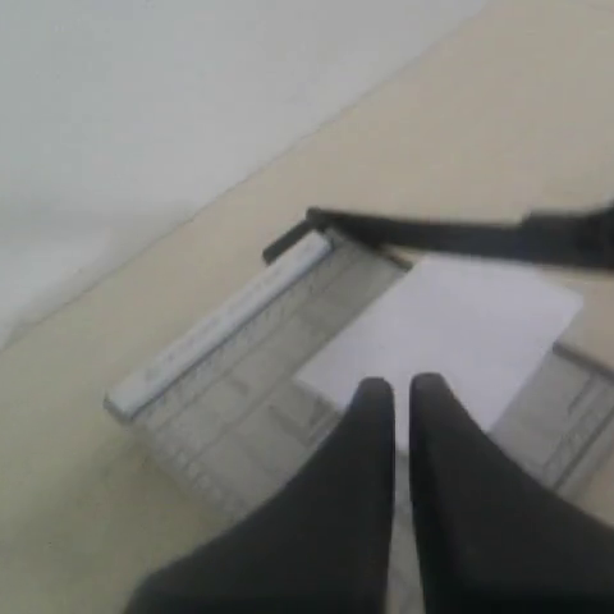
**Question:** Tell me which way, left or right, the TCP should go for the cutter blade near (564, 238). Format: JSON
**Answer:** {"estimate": "right"}

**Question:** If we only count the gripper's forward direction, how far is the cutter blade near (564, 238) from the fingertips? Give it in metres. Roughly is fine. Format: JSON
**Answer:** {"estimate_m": 0.15}

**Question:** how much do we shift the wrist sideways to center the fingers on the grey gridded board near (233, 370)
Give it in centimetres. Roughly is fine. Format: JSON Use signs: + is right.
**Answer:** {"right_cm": -9}

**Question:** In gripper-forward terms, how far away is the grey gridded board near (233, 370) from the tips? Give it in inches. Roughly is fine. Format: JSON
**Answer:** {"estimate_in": 8}

